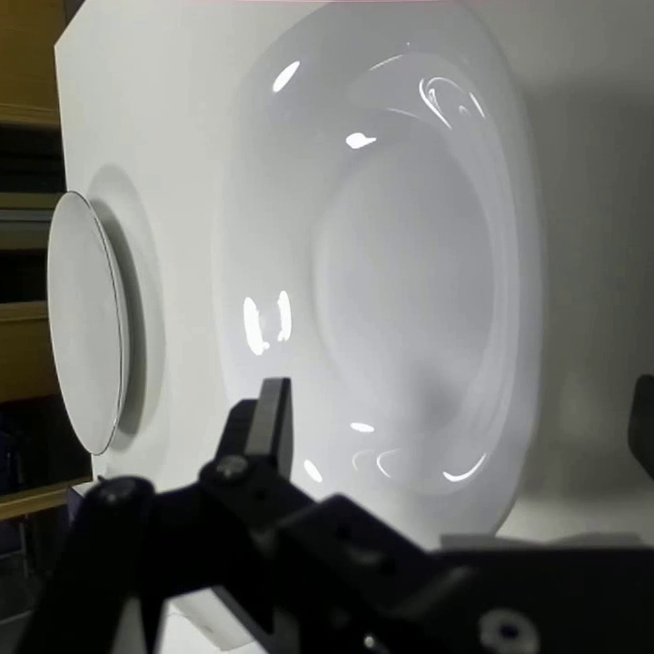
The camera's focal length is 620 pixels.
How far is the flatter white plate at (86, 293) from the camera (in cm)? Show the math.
Real span ≈ 24.8 cm
Edges: (77, 193), (100, 452)
Span in pixels = sqrt((100 - 77)^2 + (452 - 193)^2) = 260 px
Distance from the camera = focal length * real span / span in pixels = 620 * 24.8 / 260 = 59.1 cm
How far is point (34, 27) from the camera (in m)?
3.046
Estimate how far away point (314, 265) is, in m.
0.316
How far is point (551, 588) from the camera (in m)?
0.082
